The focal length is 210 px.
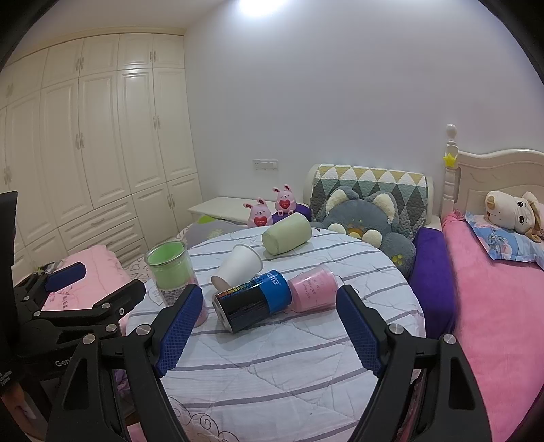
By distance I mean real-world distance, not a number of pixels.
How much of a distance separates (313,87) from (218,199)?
4.265ft

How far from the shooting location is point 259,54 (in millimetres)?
1164

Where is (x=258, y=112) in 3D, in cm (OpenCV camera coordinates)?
(-7.3, -92.1, 140.8)

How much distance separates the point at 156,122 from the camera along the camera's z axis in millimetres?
1615

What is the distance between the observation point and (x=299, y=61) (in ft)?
3.415

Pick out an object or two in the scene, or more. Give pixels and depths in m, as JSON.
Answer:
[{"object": "dark can", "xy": [253, 301], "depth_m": 0.289}, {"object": "table", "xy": [289, 367], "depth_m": 0.227}]

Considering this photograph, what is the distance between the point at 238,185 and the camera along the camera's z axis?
1.838 m

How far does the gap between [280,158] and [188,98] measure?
131.8cm

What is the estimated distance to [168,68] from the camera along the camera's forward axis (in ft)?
4.850

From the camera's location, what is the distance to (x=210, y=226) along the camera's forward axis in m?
1.395

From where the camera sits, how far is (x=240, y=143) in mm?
1640

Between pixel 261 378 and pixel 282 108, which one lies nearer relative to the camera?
pixel 261 378

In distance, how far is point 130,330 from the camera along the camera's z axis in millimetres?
290

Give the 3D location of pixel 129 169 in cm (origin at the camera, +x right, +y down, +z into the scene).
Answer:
(-125.9, -57.8, 153.2)

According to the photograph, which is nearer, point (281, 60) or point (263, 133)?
point (281, 60)

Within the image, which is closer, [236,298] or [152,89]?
[236,298]

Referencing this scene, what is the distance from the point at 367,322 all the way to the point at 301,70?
4.936 feet

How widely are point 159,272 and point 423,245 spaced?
2.907 feet
